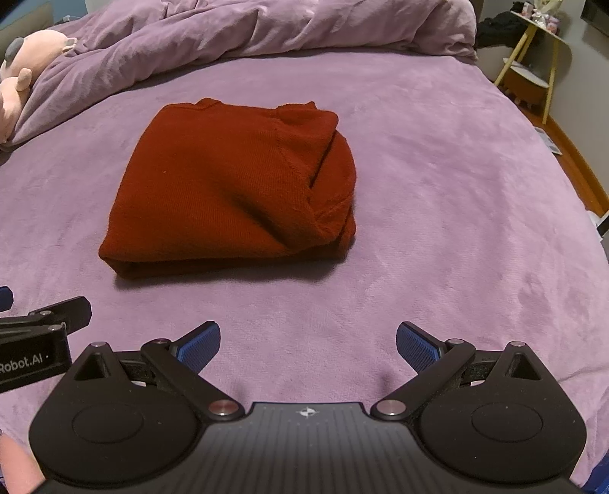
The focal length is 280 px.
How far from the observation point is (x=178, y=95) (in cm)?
42.5

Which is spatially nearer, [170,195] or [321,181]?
[170,195]

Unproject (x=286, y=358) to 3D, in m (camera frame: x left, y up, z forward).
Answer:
(0.015, -0.072, 0.195)

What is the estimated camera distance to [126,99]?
44.8 centimetres

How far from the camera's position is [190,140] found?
0.241 m

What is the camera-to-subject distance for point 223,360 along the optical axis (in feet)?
0.637

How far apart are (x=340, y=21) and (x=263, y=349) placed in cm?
61.5

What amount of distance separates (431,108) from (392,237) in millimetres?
275

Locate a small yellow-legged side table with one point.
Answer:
(533, 49)

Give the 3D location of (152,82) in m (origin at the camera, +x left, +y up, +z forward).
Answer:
(0.353, 0.399, 0.483)

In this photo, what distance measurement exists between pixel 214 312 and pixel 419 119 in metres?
0.367

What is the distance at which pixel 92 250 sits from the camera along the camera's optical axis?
252 mm

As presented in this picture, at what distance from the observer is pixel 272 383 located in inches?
7.28

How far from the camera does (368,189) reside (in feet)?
0.924

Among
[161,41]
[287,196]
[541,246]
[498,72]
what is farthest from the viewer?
[498,72]

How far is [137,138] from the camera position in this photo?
362 millimetres

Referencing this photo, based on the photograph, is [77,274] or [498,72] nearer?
[77,274]

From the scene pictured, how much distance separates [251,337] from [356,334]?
0.078 meters
